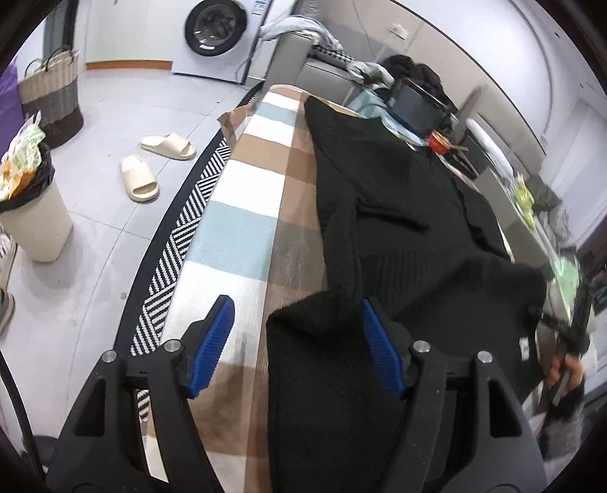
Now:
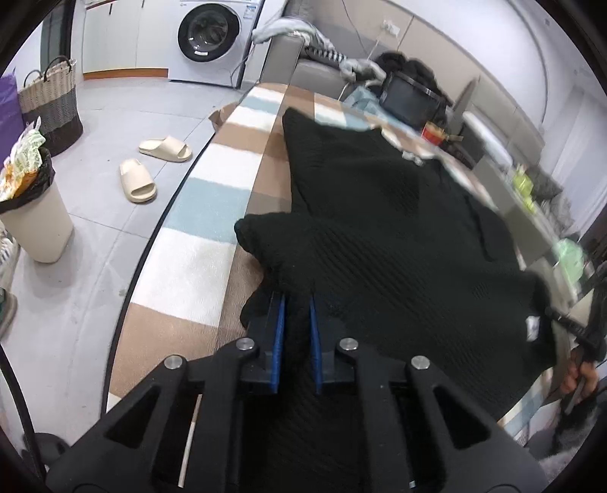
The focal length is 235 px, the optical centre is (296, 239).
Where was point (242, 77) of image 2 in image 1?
[248, 73]
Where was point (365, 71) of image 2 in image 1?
[372, 74]
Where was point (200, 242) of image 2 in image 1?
[229, 280]
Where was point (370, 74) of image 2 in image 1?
[377, 78]
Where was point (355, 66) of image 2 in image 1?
[363, 68]
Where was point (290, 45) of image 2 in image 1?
[298, 43]
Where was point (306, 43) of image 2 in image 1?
[315, 42]
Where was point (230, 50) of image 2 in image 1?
[236, 45]
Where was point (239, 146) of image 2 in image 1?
[260, 164]
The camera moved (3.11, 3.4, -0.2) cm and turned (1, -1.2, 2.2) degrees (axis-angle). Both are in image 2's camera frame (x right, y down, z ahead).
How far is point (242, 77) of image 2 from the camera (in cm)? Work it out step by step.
Match in image 1: (248, 73)
Lens distortion: too large to triangulate
Depth by eye ≈ 158.6 cm
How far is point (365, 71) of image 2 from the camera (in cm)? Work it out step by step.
Match in image 1: (372, 74)
Lens distortion: too large to triangulate
Depth by eye ≈ 127.4 cm
